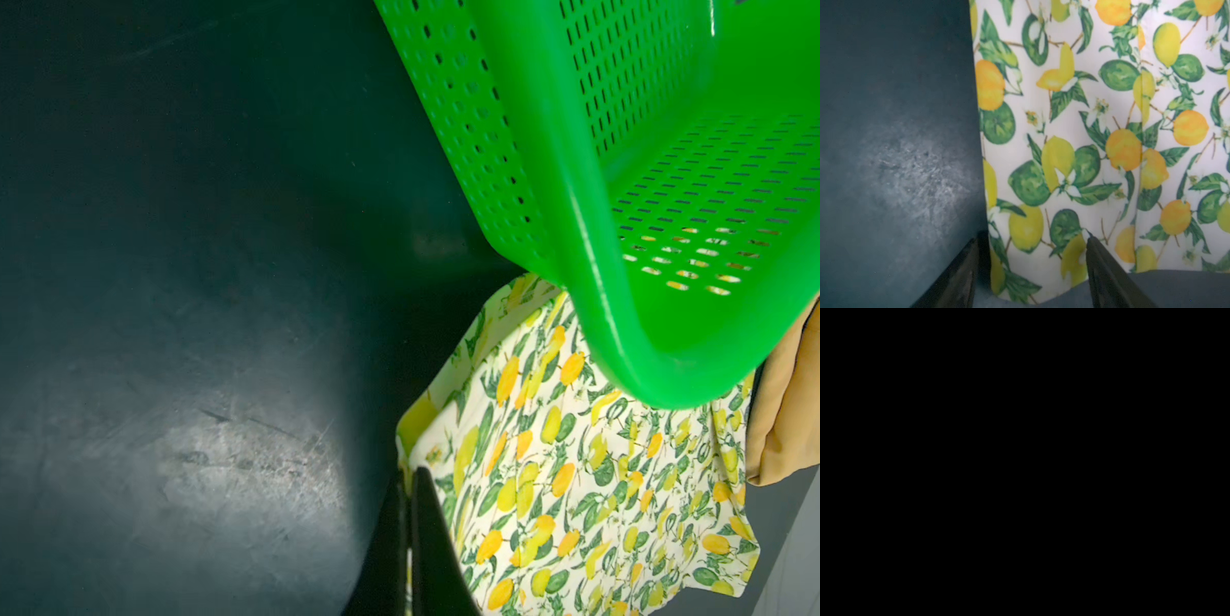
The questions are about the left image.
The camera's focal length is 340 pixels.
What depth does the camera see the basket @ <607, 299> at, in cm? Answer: I'd say 8.4 cm.
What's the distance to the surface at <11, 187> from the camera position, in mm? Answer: Around 101 mm.
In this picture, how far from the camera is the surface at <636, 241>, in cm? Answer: Depth: 15.8 cm.
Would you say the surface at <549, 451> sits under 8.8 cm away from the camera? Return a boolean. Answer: False
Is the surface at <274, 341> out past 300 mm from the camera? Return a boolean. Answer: False
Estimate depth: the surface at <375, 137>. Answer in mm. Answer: The camera is 142 mm from the surface at <375, 137>.
